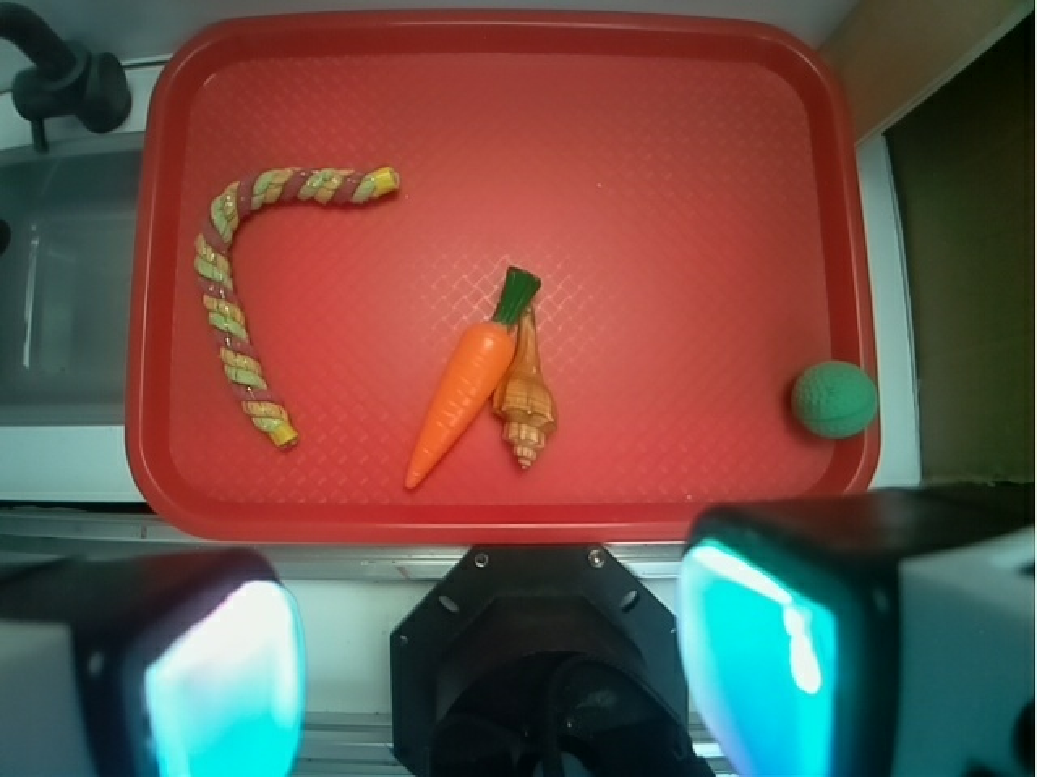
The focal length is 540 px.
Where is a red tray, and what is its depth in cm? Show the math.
Location: (648, 97)
Endpoints: (135, 277), (867, 277)
Apparent span = 867 - 135 = 732 px
Physical span ~ 39.9 cm
Depth = focal length * physical span / apparent span = 540 * 39.9 / 732 = 29.4 cm
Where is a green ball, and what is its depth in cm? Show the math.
Location: (835, 400)
Endpoints: (791, 400), (877, 400)
Apparent span = 877 - 791 = 86 px
Physical span ~ 4.1 cm
Depth = focal length * physical span / apparent span = 540 * 4.1 / 86 = 25.7 cm
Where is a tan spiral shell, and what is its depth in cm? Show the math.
Location: (527, 397)
Endpoints: (494, 393), (544, 382)
Apparent span = sqrt((544 - 494)**2 + (393 - 382)**2) = 51 px
Physical span ~ 2.7 cm
Depth = focal length * physical span / apparent span = 540 * 2.7 / 51 = 28.6 cm
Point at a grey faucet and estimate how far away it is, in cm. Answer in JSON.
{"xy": [65, 73], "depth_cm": 26.8}
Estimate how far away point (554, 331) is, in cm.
29.5
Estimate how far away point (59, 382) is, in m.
0.298
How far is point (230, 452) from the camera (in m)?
0.283
